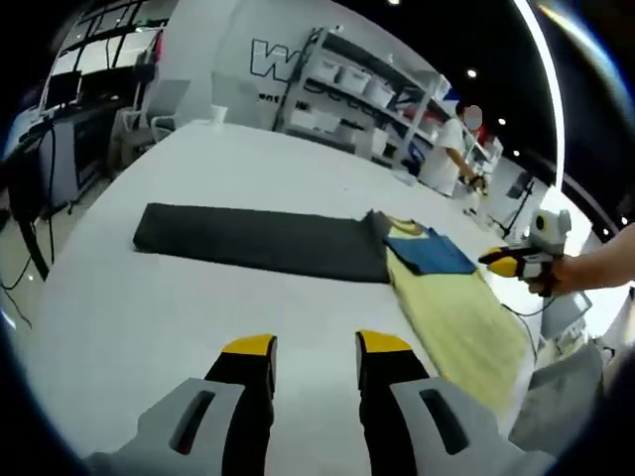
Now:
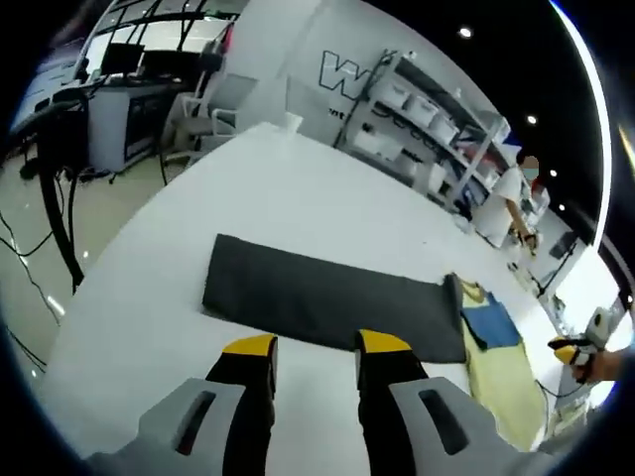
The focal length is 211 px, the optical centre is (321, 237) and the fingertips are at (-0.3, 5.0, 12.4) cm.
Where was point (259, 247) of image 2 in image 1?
[182, 207]
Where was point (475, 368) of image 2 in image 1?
[406, 290]
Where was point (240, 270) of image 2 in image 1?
[165, 222]
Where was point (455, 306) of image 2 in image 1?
[376, 235]
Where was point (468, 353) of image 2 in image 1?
[393, 275]
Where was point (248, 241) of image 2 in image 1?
[173, 205]
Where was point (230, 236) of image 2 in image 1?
[158, 203]
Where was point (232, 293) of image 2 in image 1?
[160, 236]
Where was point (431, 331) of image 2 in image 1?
[345, 256]
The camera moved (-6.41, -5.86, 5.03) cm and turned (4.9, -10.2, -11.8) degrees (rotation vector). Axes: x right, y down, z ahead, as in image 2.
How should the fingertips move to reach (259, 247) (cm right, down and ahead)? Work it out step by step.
Same point in image 1: (182, 207)
Lens distortion: too large to triangulate
Estimated depth ~ 20.4 cm
Right of the camera ~ -6.2 cm
Down from the camera ~ 1.0 cm
From the fingertips = (right, down, depth) - fingertips = (-6.2, 1.0, 20.4) - (-0.3, 5.0, 12.4) = (-5.9, -4.0, 8.0) cm
Between the fingers? no
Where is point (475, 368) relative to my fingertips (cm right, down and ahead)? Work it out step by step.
Same point in image 1: (406, 290)
Lens distortion: too large to triangulate
Estimated depth ~ 17.9 cm
Right of the camera ~ 20.2 cm
Down from the camera ~ 17.2 cm
From the fingertips = (right, down, depth) - fingertips = (20.2, 17.2, 17.9) - (-0.3, 5.0, 12.4) = (20.5, 12.2, 5.5) cm
Between the fingers? no
